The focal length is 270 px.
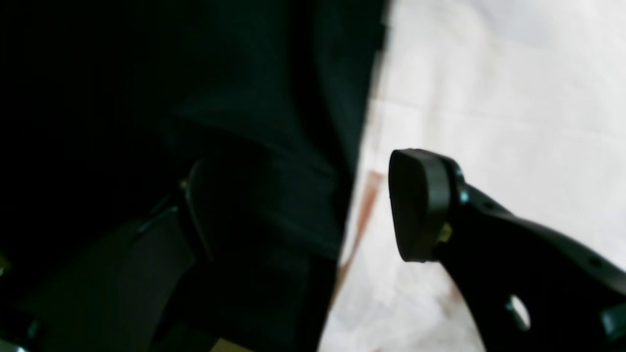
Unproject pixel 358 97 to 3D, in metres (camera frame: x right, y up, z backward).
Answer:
(0.032, 0.065, -0.212)

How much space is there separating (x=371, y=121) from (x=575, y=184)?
5.70 inches

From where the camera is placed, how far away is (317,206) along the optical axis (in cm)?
22.2

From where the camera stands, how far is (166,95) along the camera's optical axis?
21.7 centimetres

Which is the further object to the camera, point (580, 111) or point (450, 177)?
point (580, 111)

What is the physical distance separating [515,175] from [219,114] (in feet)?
0.752

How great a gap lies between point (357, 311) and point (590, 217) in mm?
173

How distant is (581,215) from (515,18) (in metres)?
0.145

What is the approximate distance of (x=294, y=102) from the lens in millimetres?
221

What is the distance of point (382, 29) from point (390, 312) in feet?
0.725

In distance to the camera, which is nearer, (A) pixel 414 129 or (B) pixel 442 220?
(B) pixel 442 220

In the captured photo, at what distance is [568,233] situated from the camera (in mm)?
178

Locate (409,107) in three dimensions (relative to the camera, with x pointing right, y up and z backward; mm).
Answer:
(70, 55, -204)

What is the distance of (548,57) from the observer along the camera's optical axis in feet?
0.601

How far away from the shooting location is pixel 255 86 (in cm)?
21.8

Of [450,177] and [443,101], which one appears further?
[443,101]

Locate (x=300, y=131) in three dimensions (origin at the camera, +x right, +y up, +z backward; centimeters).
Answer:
(-1.5, 3.9, -22.2)

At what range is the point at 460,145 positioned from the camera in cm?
19.5

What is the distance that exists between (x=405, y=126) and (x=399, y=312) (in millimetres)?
141

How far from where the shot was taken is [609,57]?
17.4cm

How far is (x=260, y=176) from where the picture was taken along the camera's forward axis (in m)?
0.233
